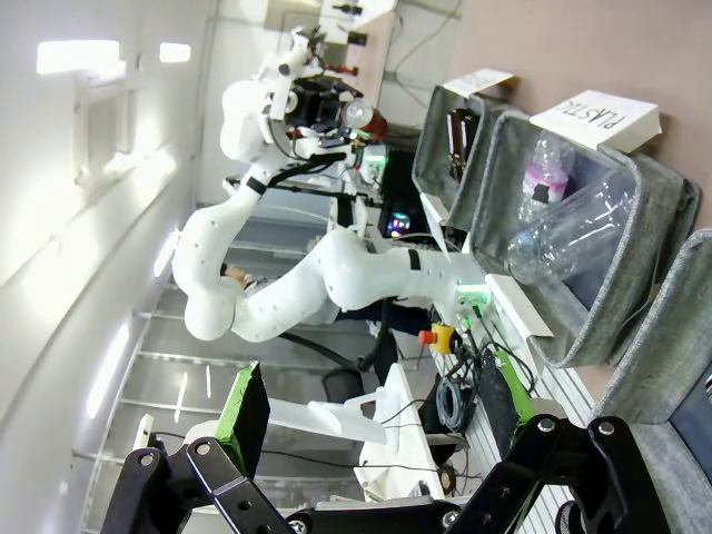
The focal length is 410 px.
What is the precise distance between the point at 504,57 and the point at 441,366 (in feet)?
2.508

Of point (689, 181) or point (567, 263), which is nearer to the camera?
point (689, 181)

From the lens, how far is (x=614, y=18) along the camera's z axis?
0.335 m

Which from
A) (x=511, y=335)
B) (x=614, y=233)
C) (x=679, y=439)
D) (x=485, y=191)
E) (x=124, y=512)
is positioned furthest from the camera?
(x=511, y=335)

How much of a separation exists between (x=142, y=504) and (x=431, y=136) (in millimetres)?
810

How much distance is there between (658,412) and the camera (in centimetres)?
27.7

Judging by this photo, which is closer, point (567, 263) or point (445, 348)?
point (567, 263)

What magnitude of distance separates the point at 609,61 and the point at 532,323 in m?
0.330

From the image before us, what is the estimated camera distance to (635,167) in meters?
0.260

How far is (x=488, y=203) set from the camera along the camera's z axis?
0.526m

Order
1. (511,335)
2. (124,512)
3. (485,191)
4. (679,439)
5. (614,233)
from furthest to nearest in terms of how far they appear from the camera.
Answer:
1. (511,335)
2. (485,191)
3. (614,233)
4. (679,439)
5. (124,512)

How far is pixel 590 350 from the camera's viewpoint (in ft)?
1.075

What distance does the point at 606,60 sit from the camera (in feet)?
1.200

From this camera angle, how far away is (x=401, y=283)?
0.812m

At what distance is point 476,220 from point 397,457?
0.732 meters

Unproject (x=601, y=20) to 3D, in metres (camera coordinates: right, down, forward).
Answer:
(0.314, -0.322, 0.359)

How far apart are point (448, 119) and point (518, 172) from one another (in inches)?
9.80

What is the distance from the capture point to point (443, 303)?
34.75 inches

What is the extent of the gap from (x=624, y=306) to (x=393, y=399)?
0.851 m

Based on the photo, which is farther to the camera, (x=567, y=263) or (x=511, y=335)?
(x=511, y=335)

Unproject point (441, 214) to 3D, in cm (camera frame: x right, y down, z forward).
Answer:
(15.8, -11.2, 68.2)

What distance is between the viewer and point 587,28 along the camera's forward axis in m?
0.387

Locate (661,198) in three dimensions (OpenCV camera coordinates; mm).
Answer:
(258, -66, 260)
